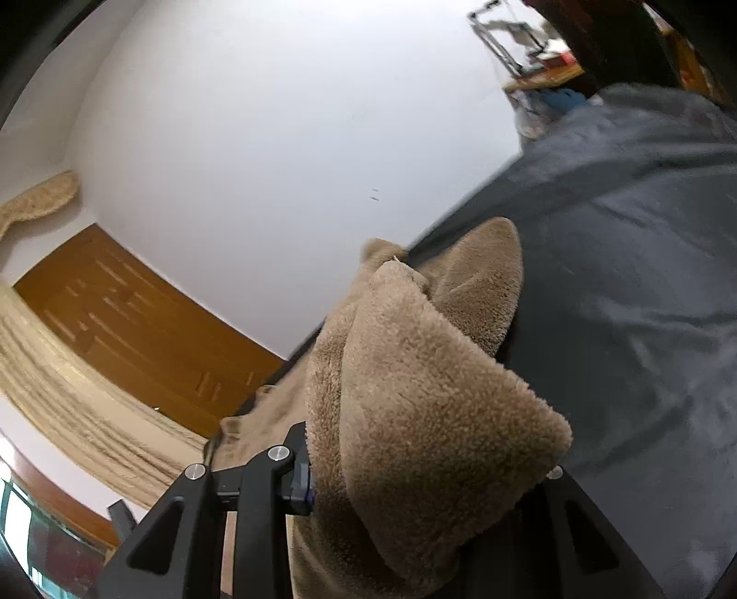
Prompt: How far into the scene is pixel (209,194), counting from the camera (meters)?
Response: 1.25 m

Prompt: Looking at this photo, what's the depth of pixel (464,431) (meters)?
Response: 0.05 m

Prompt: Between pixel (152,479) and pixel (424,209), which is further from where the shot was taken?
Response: pixel (424,209)

